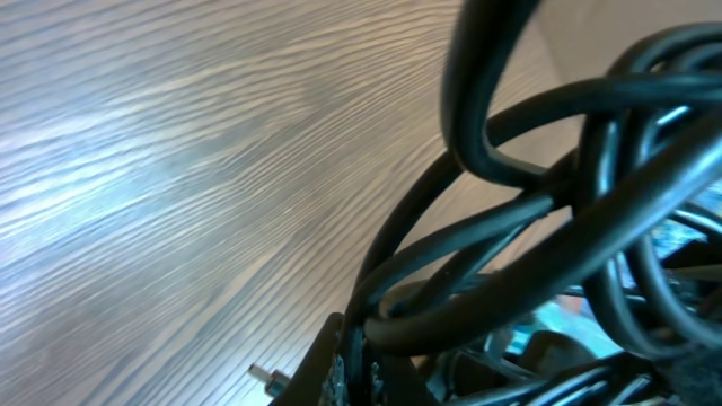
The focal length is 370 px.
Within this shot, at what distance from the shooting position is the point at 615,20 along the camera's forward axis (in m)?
0.599

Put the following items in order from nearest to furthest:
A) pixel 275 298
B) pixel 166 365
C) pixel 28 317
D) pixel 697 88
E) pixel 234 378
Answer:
pixel 697 88, pixel 28 317, pixel 166 365, pixel 234 378, pixel 275 298

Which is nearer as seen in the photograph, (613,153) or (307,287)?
(613,153)

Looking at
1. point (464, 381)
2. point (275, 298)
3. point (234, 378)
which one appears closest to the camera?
point (234, 378)

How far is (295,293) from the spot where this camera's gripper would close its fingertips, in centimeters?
25.0

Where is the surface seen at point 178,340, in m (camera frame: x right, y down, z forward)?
(-0.138, 0.103, 0.275)

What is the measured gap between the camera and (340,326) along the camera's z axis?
8.4 cm

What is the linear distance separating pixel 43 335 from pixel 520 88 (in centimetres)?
66.1

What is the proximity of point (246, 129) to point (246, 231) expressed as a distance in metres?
0.092

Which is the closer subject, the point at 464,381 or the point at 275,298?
the point at 275,298

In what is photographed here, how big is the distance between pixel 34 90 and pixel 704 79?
340 millimetres

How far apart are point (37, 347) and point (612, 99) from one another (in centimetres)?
31.9

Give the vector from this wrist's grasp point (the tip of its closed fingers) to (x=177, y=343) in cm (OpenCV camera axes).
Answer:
(-13.8, 7.2, 17.9)

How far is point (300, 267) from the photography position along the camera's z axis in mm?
340

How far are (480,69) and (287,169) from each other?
303mm

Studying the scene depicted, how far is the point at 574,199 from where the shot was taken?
7.4 cm

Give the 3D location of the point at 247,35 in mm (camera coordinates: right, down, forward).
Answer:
(-107, -157, 340)

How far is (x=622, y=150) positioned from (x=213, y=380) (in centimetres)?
31.0

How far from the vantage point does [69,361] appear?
0.237 metres

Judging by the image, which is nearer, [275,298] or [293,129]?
[275,298]

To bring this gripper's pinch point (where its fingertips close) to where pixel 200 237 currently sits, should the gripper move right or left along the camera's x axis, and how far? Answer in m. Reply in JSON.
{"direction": "left", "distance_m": 0.129}

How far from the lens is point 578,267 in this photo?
0.060 metres

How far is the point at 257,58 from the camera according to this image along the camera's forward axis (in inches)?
13.48

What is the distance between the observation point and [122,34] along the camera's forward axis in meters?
0.280

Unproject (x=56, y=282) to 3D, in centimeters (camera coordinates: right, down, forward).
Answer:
(-20.1, 5.2, 23.9)

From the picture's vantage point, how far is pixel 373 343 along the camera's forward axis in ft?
0.241

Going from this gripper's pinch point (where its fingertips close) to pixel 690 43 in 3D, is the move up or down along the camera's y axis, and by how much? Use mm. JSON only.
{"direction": "up", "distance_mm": 67}
